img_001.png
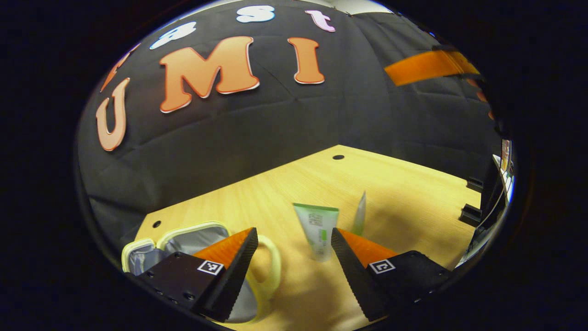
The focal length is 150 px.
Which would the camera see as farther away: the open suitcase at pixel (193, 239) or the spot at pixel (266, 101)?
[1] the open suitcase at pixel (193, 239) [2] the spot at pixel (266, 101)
2
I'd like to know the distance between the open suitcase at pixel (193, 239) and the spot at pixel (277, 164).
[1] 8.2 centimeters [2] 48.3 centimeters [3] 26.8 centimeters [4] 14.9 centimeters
2
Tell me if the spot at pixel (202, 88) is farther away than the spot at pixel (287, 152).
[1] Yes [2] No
2
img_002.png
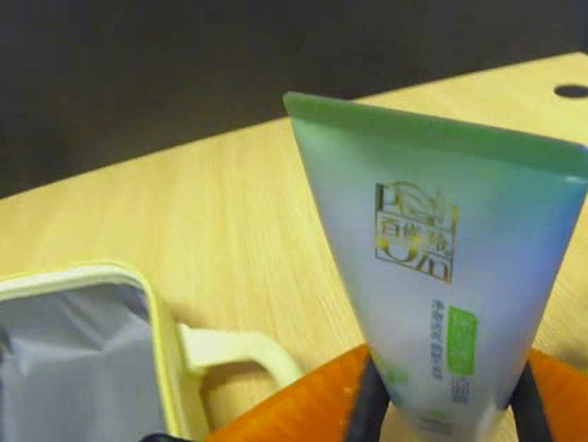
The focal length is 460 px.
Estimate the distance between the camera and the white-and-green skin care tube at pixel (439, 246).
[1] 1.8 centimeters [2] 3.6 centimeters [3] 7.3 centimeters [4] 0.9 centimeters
3
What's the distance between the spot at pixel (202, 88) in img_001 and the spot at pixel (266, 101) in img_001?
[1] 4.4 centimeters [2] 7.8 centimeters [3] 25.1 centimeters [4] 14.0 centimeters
3
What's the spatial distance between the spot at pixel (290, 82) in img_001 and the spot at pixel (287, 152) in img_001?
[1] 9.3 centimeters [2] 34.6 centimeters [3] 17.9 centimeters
2
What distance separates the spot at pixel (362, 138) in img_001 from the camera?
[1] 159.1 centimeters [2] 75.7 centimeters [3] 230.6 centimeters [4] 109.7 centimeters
2
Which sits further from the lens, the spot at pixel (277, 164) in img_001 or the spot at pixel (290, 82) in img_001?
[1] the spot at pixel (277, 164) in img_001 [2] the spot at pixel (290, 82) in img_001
1
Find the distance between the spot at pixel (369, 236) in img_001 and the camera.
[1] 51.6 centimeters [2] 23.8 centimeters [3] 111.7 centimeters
2
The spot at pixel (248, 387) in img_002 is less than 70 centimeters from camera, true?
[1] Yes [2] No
1
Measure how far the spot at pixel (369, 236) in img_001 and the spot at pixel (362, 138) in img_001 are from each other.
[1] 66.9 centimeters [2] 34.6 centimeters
1
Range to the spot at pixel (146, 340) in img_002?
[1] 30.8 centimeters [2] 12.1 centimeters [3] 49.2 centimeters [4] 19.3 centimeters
1
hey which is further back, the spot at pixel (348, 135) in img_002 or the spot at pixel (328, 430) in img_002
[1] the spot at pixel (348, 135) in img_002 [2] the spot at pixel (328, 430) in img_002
2
